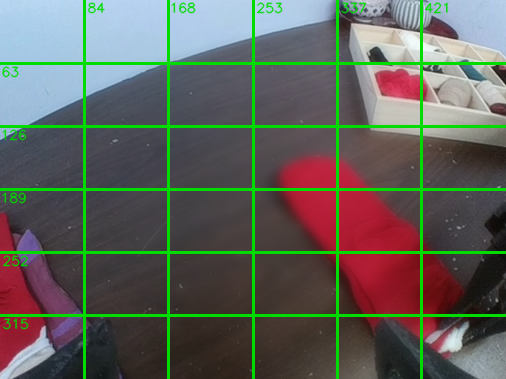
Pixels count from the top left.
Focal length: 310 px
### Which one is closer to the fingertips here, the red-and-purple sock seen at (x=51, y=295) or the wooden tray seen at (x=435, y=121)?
the red-and-purple sock

